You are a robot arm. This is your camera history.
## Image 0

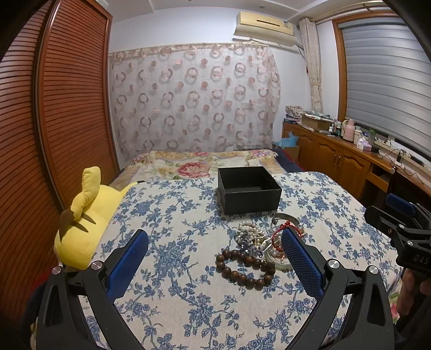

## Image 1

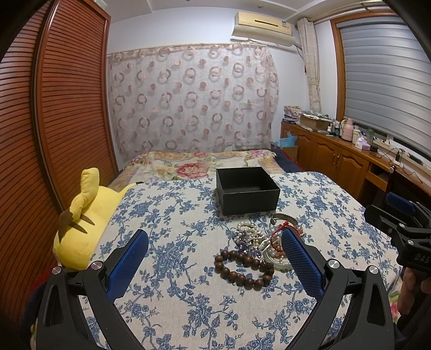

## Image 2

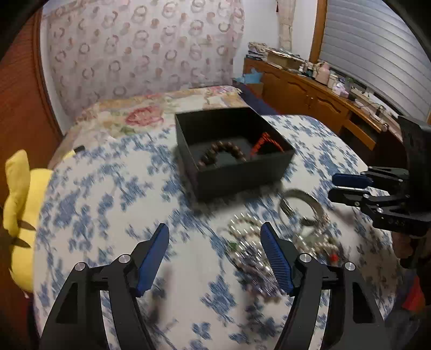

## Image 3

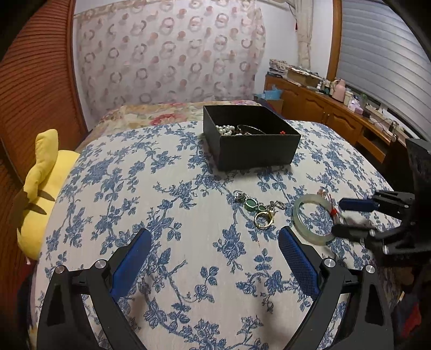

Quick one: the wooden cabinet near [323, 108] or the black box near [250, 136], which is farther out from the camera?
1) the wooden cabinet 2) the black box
1
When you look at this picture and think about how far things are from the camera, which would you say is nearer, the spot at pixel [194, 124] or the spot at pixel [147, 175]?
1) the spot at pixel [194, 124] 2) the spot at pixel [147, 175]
2
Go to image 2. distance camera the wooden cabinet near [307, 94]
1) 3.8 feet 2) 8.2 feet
1
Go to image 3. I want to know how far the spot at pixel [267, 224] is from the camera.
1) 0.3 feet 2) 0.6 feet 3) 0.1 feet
2
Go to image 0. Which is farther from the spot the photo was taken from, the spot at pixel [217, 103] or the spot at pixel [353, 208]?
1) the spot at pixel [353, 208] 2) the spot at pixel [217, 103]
2
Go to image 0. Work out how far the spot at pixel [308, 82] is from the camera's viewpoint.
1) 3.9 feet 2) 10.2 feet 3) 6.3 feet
3
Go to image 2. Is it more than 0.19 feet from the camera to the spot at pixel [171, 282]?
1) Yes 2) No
1
